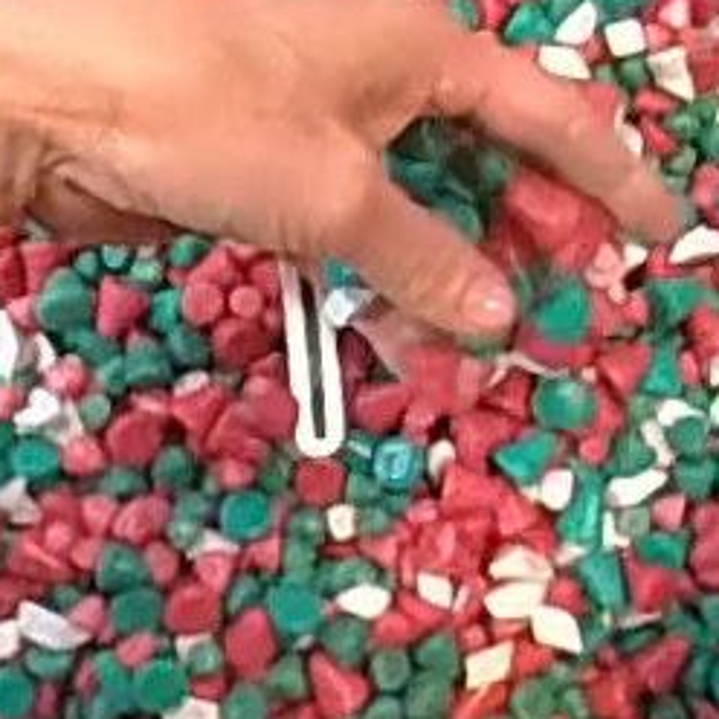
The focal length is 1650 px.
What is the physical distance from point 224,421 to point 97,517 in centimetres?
4.1

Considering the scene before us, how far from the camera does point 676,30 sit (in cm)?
45.9

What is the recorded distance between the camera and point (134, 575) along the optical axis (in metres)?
0.440

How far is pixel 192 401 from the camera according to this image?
450 mm

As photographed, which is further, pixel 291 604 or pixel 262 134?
pixel 291 604

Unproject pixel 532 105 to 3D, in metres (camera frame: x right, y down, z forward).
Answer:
(0.036, -0.053, 0.341)

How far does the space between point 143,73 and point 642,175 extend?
0.384ft

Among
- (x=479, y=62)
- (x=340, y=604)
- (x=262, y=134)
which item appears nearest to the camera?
(x=262, y=134)

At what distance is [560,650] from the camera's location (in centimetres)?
44.5

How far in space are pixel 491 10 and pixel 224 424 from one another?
0.449ft

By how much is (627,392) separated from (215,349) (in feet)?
0.369

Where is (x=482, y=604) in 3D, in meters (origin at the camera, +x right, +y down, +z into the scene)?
(0.033, 0.065, 0.444)

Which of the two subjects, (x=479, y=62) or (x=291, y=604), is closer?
(x=479, y=62)

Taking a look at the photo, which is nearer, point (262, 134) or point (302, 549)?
point (262, 134)

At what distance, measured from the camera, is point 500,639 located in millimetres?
443

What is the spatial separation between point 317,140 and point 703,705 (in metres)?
0.231

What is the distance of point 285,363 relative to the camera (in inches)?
17.58

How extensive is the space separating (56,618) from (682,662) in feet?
0.556

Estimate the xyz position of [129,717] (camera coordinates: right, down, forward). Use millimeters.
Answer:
(-59, 93, 447)

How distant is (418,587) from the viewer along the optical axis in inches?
17.42

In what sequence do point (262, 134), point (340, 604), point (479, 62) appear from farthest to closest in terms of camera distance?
point (340, 604) > point (479, 62) > point (262, 134)

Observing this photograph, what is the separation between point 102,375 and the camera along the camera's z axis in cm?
45.4

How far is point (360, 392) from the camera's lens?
0.452 m
